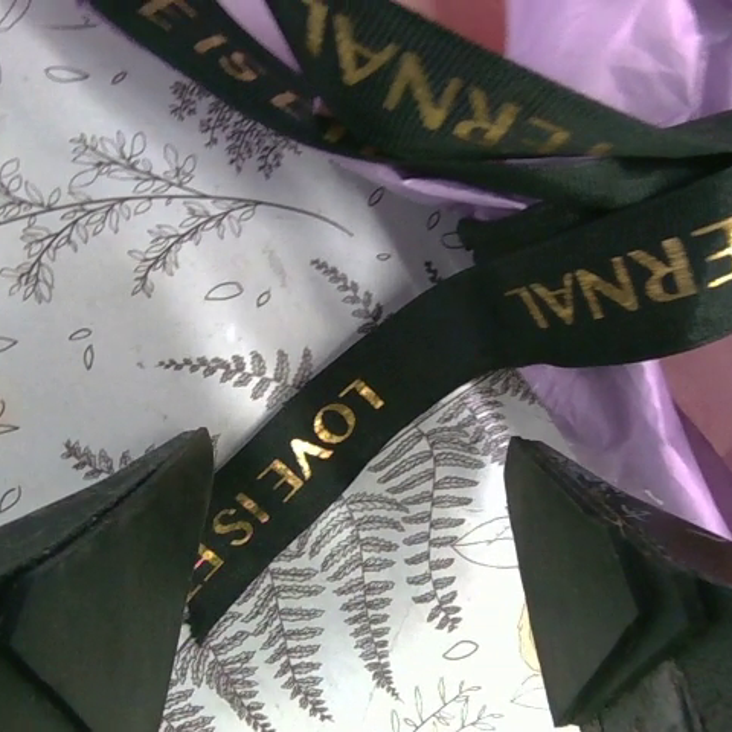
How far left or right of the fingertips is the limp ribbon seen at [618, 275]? right: 43 millimeters
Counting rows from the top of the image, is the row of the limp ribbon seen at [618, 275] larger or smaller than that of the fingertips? smaller
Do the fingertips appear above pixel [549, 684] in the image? yes
